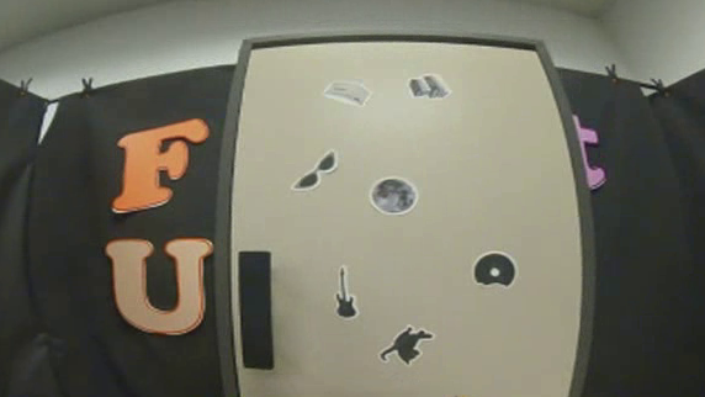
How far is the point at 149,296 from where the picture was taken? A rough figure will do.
89 centimeters
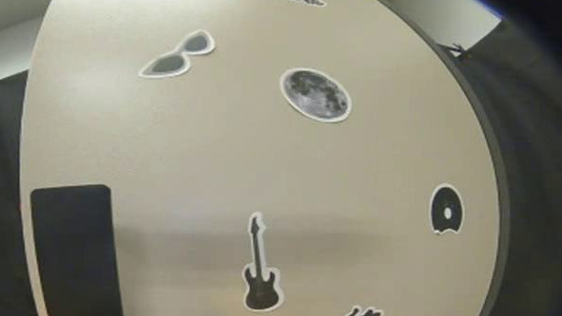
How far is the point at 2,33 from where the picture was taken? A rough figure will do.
93 centimeters
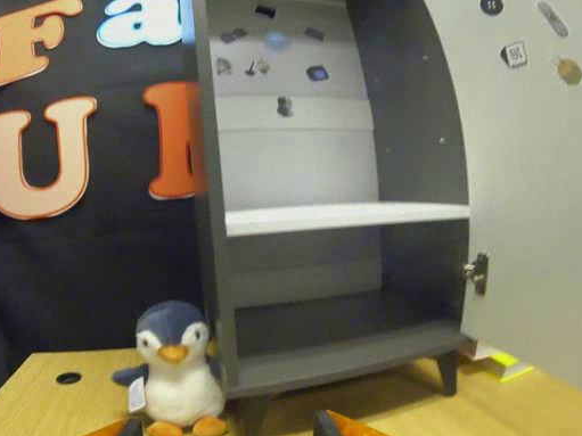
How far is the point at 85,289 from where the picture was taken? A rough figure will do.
71 centimeters
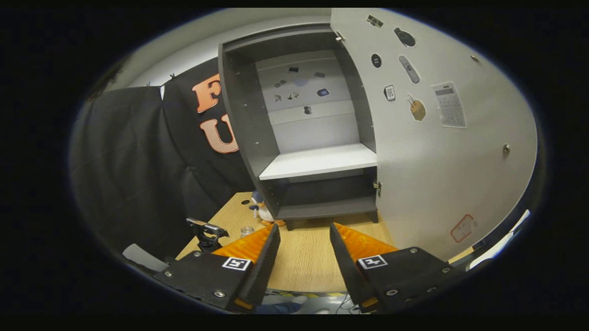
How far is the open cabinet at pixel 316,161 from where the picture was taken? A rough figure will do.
60 centimeters
